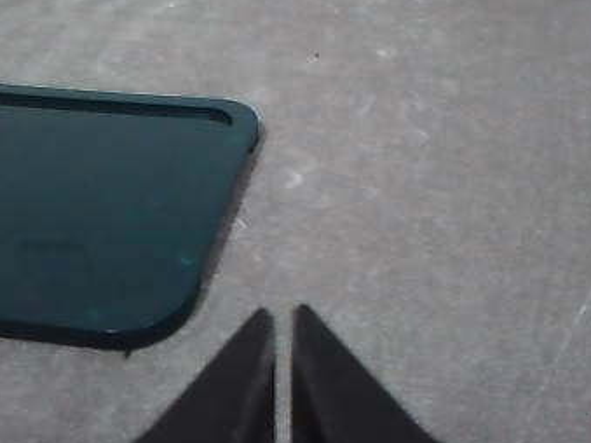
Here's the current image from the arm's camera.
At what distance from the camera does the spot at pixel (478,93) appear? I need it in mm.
419mm

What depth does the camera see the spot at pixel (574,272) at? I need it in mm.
309mm

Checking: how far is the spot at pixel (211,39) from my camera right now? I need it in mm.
471mm

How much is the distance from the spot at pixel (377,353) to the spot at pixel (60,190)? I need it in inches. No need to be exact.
6in

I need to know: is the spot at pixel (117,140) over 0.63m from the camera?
no

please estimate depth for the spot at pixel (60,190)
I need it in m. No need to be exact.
0.34m

